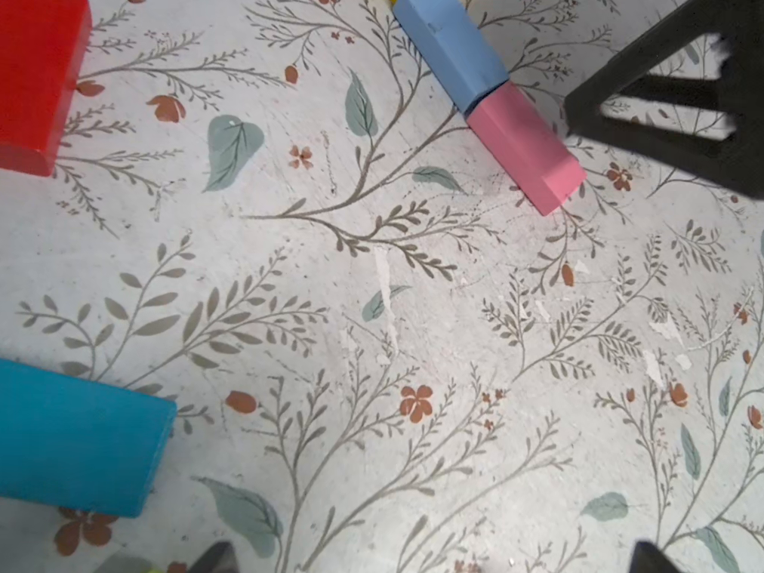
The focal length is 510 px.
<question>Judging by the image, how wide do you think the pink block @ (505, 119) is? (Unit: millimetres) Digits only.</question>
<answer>31</answer>
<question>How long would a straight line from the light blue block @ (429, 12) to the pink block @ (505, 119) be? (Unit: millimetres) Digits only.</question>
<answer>61</answer>
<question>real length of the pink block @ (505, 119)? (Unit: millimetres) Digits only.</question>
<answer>60</answer>
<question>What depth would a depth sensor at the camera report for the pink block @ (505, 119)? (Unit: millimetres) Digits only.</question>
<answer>244</answer>
